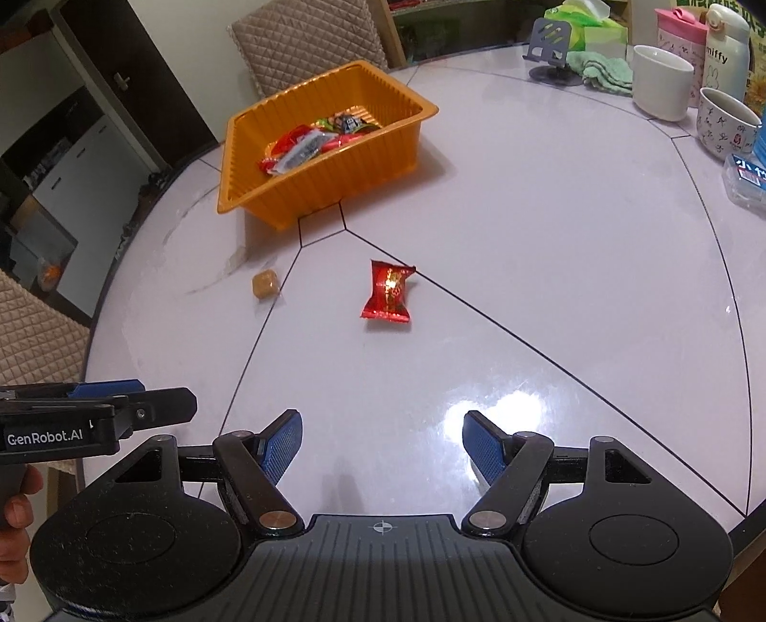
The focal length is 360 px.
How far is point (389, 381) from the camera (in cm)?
23.3
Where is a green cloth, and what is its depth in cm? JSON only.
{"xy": [605, 69], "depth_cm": 32.1}
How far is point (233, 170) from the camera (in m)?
0.33
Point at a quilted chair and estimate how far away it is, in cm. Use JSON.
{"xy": [306, 38], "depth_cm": 82.2}
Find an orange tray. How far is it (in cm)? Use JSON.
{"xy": [248, 158], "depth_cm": 38.7}
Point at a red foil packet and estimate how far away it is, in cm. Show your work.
Position in the image: (389, 297)
Edge pixels: (384, 320), (392, 263)
Apparent size = √((392 - 384)² + (320 - 263)²) = 58 px
Physical size ≈ 4.2 cm
Depth = focal length · physical size / apparent size = 360 · 4.2 / 58 = 26.1 cm
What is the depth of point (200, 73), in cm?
97.8
